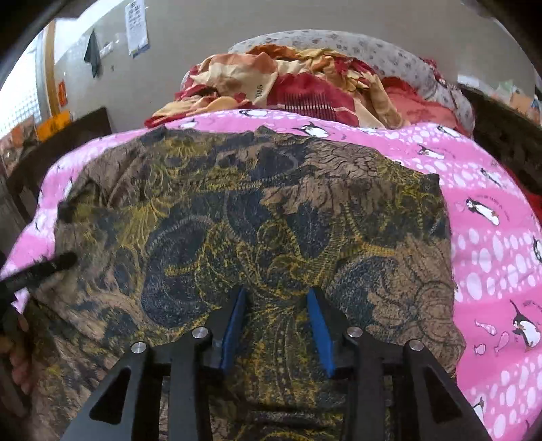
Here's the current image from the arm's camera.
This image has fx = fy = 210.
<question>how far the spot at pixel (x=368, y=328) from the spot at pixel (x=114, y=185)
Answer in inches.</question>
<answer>10.5 inches</answer>
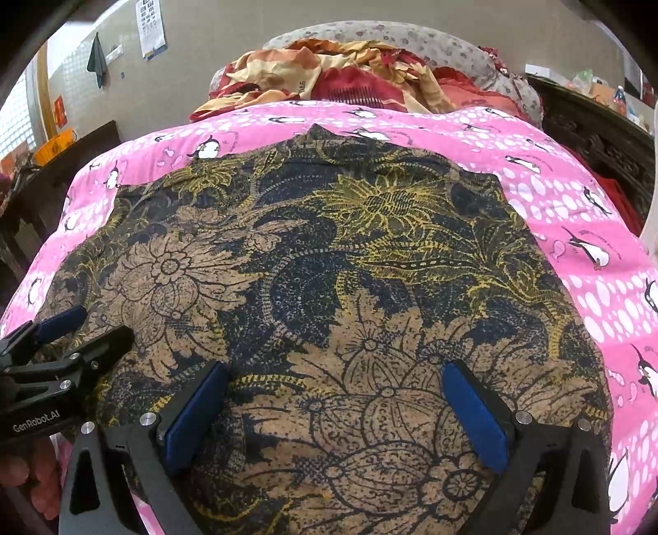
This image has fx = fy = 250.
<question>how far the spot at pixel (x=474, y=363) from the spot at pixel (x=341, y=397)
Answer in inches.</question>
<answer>2.5 inches</answer>
